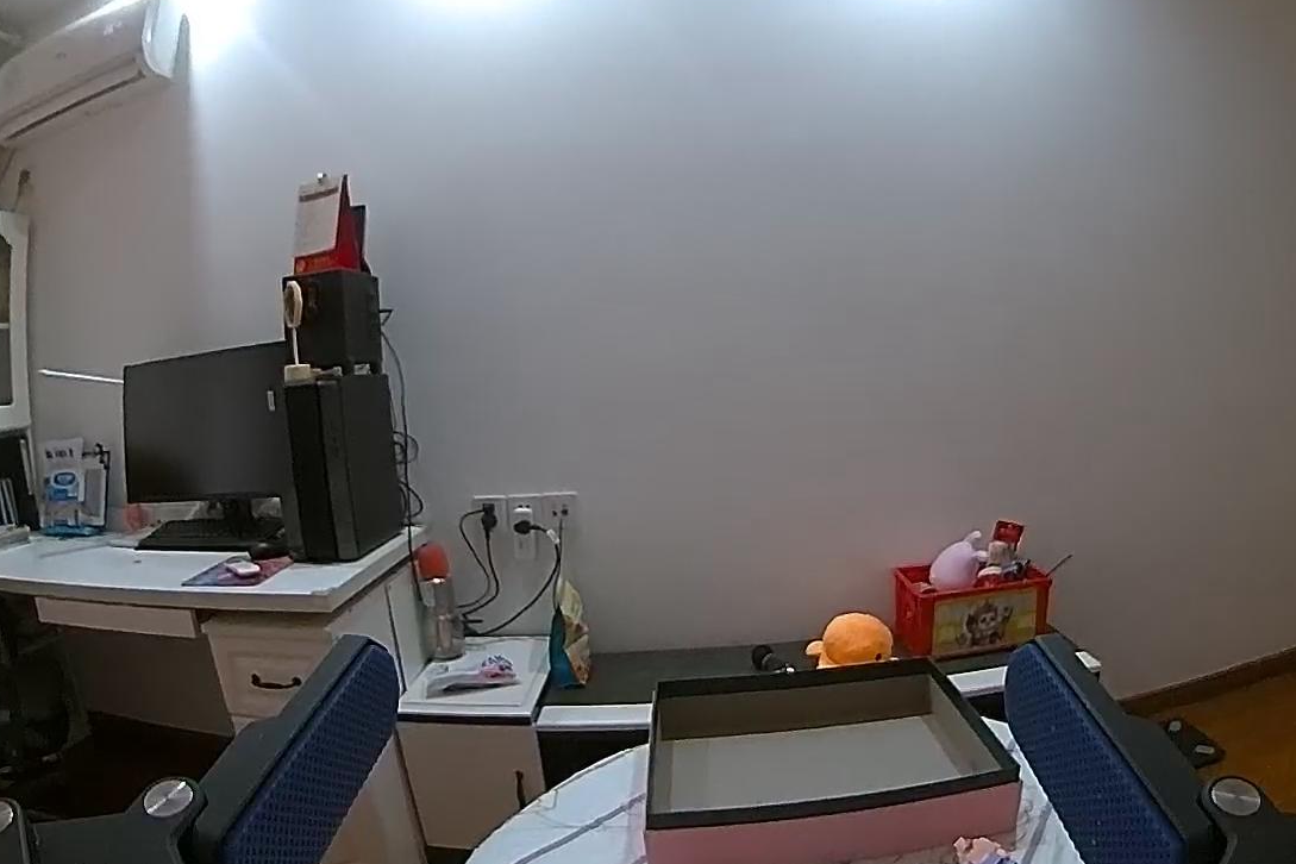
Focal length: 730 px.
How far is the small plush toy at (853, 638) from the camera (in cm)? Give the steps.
Real span ≈ 16.9 cm
Edges: (809, 644), (891, 633)
Apparent span = √((891 - 809)² + (644 - 633)²) = 83 px
Distance from the camera = focal length × real span / apparent span = 730 × 16.9 / 83 = 148.6 cm
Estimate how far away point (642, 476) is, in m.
1.638
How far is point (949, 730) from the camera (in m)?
0.600
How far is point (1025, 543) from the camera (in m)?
1.668
